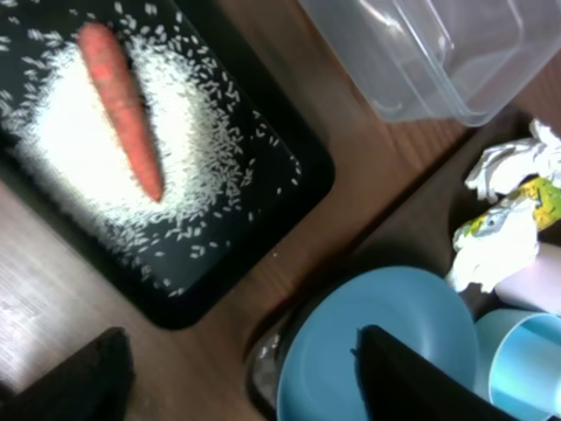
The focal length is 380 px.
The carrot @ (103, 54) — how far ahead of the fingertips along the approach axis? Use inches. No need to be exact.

approx. 8 in

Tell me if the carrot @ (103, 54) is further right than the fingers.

no

